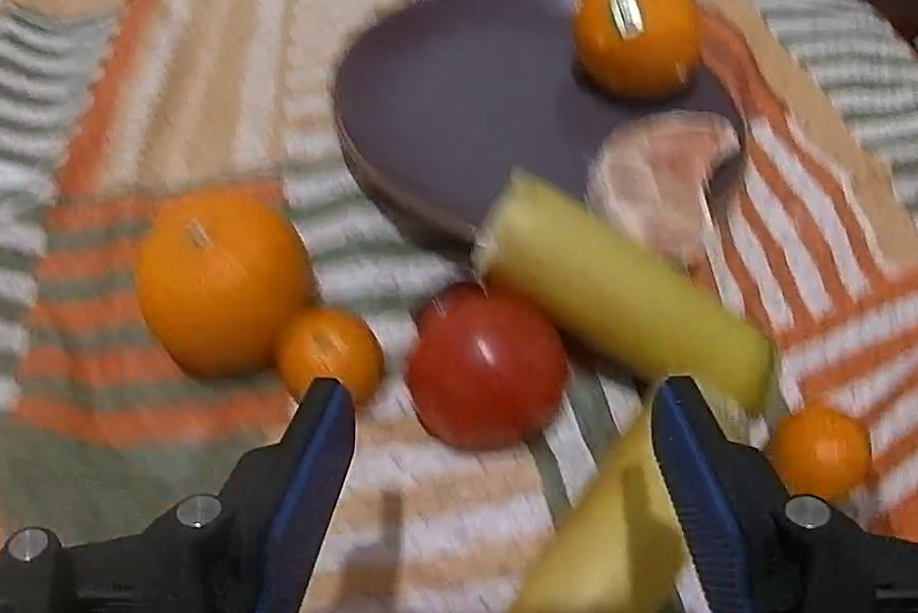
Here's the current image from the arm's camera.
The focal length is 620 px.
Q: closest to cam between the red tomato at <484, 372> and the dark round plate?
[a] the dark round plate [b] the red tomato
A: b
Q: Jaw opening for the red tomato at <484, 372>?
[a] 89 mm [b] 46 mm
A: b
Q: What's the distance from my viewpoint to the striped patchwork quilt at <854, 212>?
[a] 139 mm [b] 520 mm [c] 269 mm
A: c
